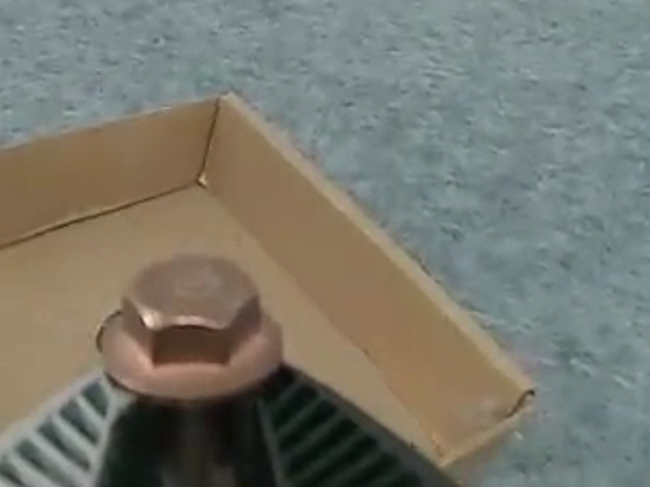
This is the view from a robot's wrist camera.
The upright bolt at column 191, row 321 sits 9.7 cm from the camera.
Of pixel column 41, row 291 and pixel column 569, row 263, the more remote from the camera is pixel column 569, row 263.
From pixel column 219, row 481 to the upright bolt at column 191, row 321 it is 2.3 cm.
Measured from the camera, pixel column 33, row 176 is 29.2 cm away.
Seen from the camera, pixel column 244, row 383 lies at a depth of 10.2 cm.
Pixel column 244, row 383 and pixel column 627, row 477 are 21.1 cm apart.
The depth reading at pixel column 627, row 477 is 28.3 cm.
